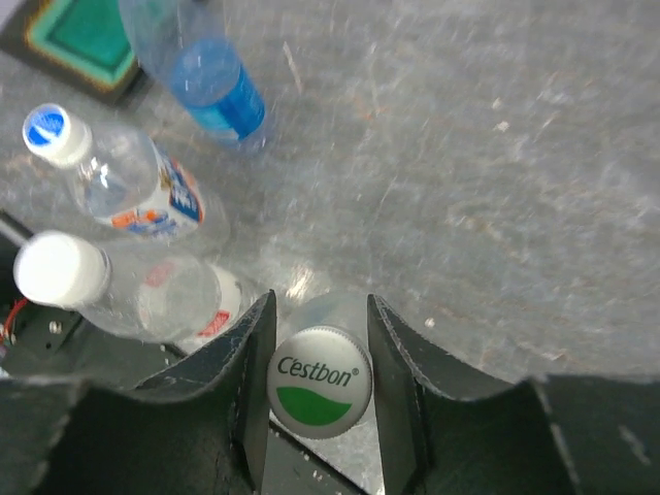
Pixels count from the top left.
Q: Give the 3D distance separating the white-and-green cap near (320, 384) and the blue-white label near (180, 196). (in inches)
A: ~9.4in
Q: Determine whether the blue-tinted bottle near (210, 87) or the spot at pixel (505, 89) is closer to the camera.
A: The blue-tinted bottle near (210, 87) is closer to the camera.
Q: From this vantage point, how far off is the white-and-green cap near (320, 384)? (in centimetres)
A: Approximately 11.3cm.
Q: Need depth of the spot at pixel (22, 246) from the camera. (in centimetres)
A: The camera is 44.8cm from the spot at pixel (22, 246).
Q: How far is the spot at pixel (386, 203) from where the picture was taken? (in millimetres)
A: Estimated at 391mm.
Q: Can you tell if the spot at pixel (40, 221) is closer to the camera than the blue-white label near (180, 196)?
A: No.
